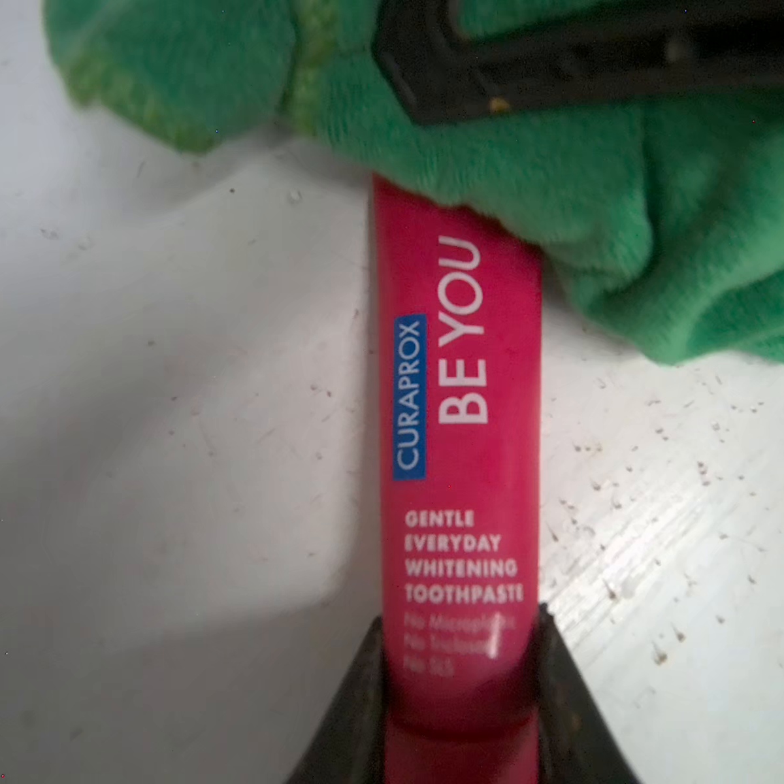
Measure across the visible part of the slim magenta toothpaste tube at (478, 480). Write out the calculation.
Physical size ~ 3.3 cm
Edge pixels: (380, 482), (540, 479)
Size in pixels = sqrt((540 - 380)**2 + (482 - 479)**2) = 160 px
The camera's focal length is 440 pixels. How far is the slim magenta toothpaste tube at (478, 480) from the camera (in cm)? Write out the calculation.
Distance from the camera = focal length * physical size / size in pixels = 440 * 3.3 / 160 = 9.1 cm
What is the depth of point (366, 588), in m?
0.097
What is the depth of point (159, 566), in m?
0.093
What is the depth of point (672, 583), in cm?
10.3
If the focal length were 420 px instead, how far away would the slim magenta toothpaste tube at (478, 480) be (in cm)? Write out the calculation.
Distance from the camera = focal length * physical size / size in pixels = 420 * 3.3 / 160 = 8.7 cm
